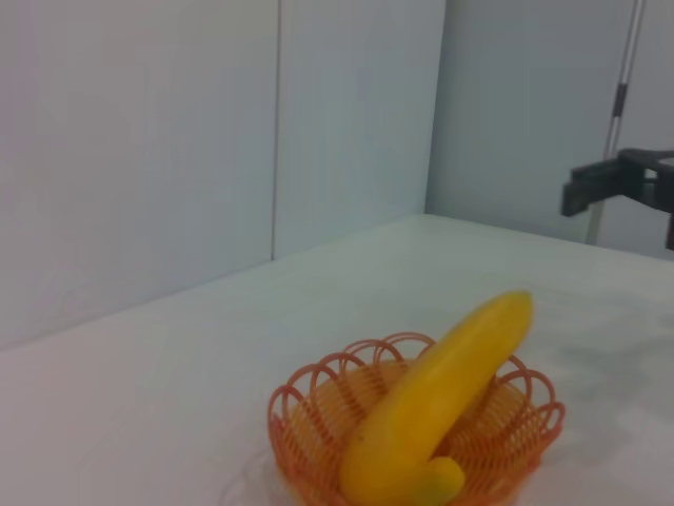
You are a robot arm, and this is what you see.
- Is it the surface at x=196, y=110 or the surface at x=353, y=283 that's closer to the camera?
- The surface at x=196, y=110 sits closer.
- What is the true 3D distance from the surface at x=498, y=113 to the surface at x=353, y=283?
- approx 0.415 meters
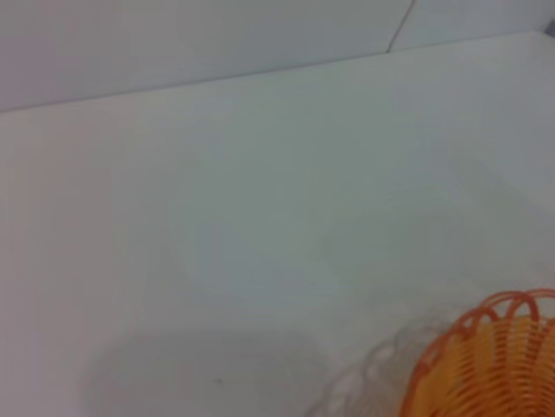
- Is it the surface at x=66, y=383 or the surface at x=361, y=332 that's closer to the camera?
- The surface at x=66, y=383 sits closer.
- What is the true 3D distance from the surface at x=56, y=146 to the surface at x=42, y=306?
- approx 0.107 meters
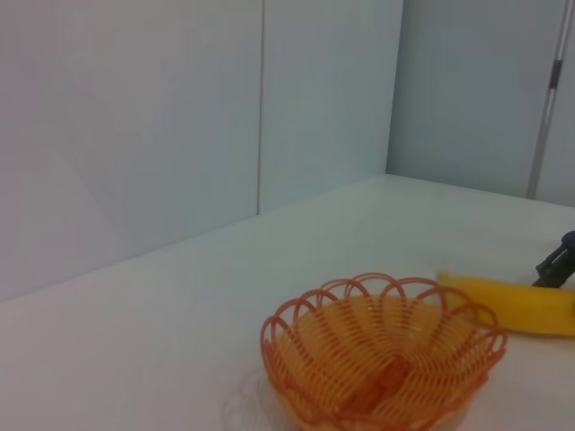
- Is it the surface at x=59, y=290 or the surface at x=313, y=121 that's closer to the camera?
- The surface at x=59, y=290 sits closer.
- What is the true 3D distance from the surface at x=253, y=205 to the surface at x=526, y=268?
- approx 0.325 meters
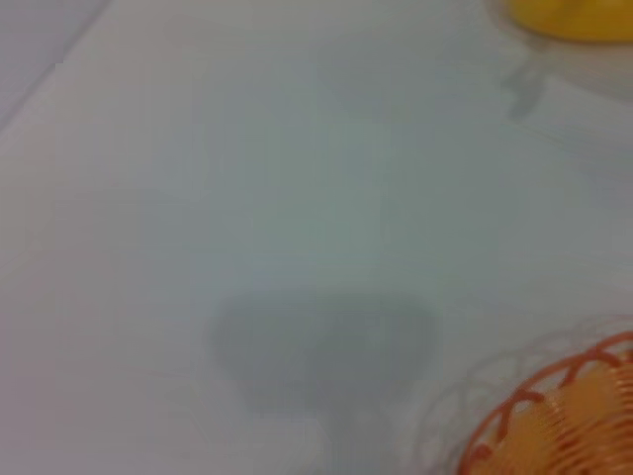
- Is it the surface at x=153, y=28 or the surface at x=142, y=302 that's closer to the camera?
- The surface at x=142, y=302 sits closer.
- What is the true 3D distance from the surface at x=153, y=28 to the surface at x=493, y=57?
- approx 0.246 meters
